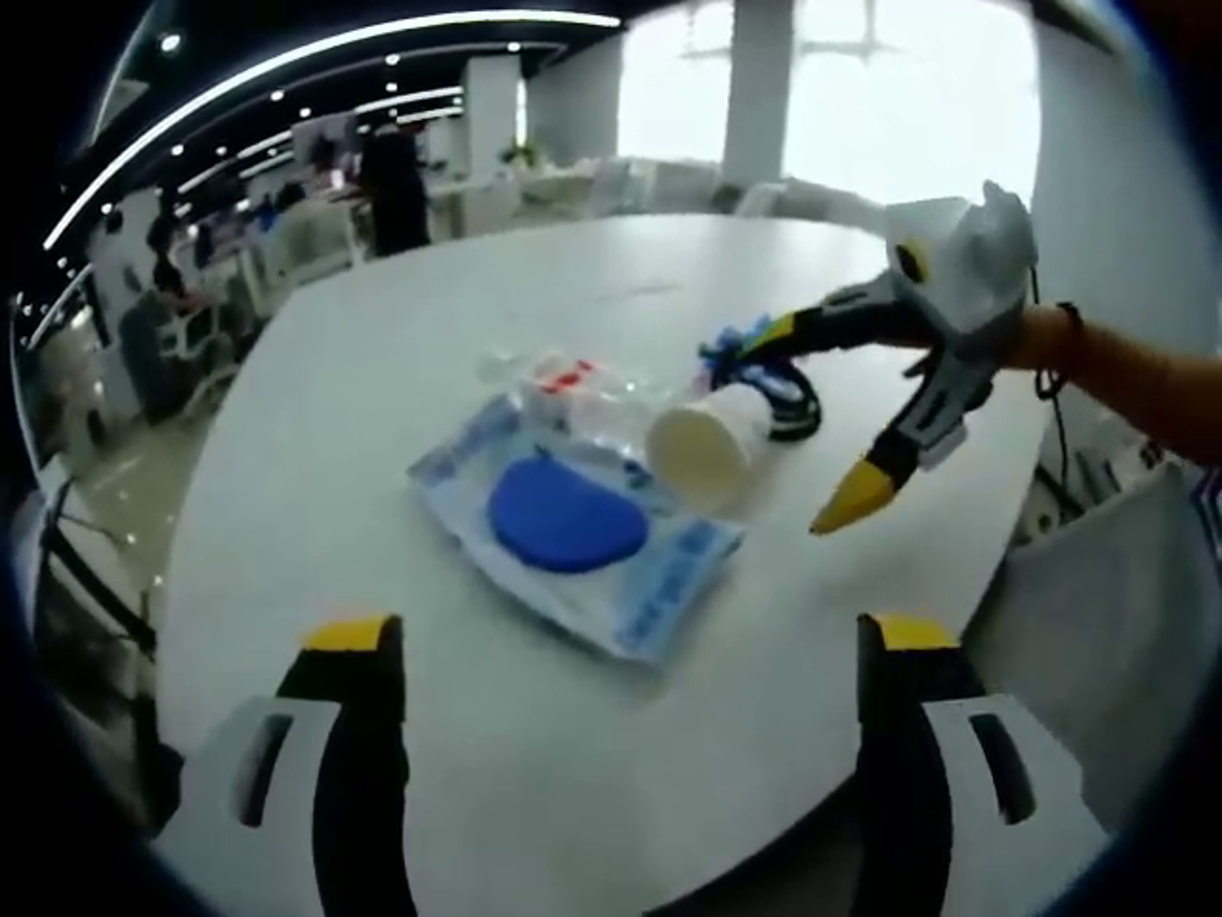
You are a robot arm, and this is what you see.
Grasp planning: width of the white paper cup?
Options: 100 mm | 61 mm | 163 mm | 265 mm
61 mm
